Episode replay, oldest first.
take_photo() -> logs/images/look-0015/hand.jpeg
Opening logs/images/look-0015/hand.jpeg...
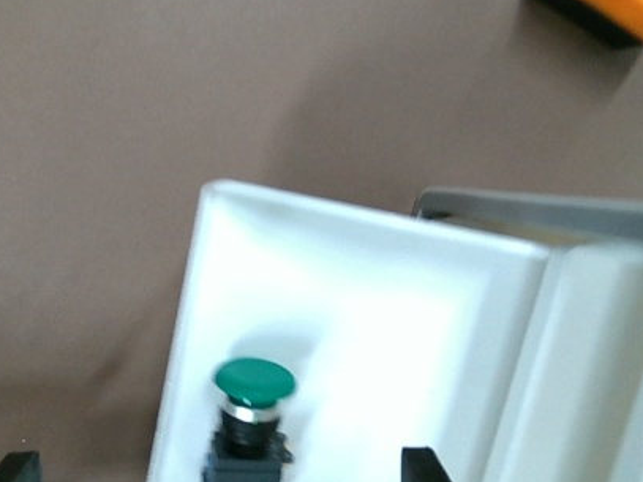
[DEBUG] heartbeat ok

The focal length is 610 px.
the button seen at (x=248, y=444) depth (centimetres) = 26.8
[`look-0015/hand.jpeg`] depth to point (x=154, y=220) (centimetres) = 36.5
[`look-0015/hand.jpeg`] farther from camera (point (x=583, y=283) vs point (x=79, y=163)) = point (x=79, y=163)
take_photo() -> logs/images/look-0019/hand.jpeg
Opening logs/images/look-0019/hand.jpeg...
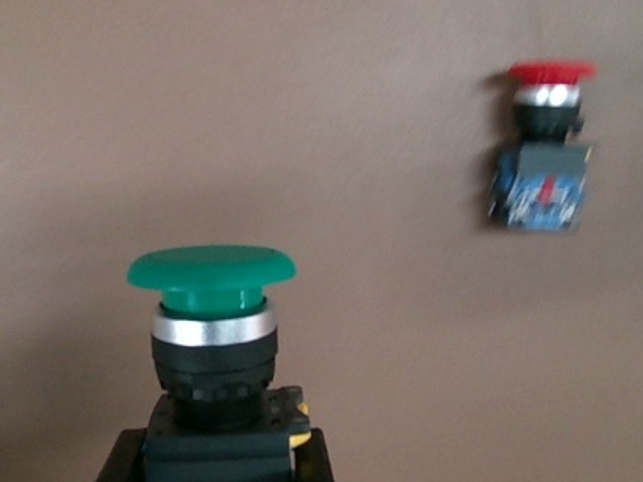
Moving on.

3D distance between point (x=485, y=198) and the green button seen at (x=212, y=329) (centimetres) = 22.1
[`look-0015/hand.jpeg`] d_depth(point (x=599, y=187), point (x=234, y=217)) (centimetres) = 14.5
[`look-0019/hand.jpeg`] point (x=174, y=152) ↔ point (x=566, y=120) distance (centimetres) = 18.8
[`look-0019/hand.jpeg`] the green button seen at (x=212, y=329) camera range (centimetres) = 13.5
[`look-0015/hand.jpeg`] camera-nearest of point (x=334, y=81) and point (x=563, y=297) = point (x=563, y=297)
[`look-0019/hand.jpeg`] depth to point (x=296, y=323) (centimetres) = 32.3
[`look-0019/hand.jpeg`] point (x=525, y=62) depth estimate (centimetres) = 31.4
